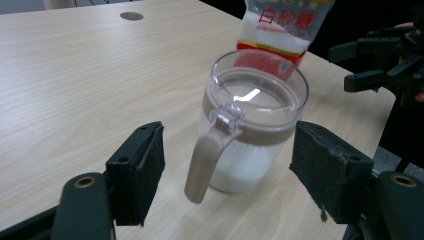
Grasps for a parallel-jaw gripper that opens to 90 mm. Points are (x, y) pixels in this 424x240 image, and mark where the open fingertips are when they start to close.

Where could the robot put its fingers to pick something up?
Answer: [[197, 101], [298, 132]]

